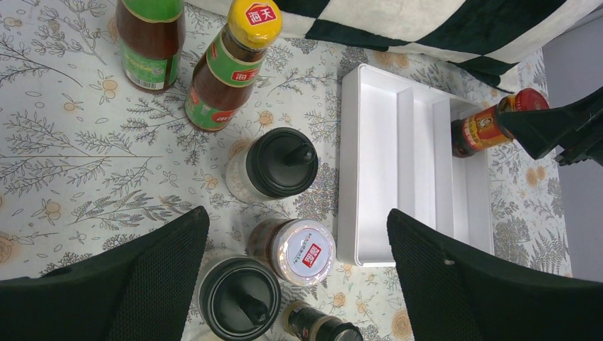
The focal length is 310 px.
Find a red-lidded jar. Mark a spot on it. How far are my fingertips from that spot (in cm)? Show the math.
Where the fingertips would meet: pixel (298, 212), depth ≈ 14.9 cm
Red-lidded jar: pixel (478, 131), depth ≈ 45.8 cm
Forward = object depth - fingertip depth = 45.8 - 14.9 = 30.9 cm
Right of the fingertips ≈ 26.7 cm
Down from the fingertips ≈ -8.2 cm
Distance = √(forward² + right² + down²) = √(30.9² + 26.7² + (-8.2)²) = 41.7 cm
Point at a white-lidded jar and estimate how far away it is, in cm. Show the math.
Position in the image: (291, 243)
Edges: (291, 219), (291, 283)
Apparent size = 283 - 219 = 64 px
Actual size ≈ 5.6 cm
Depth = focal length × actual size / apparent size = 310 × 5.6 / 64 = 27.1 cm
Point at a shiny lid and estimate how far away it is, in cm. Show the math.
Position in the image: (254, 14)
Edges: (228, 24), (281, 24)
Apparent size = 281 - 228 = 53 px
Actual size ≈ 3.3 cm
Depth = focal length × actual size / apparent size = 310 × 3.3 / 53 = 19.3 cm
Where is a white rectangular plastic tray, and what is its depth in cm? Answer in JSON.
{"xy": [402, 173], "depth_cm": 47.1}
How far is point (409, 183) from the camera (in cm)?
46.3
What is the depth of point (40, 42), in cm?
29.0
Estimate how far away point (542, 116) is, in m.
0.371
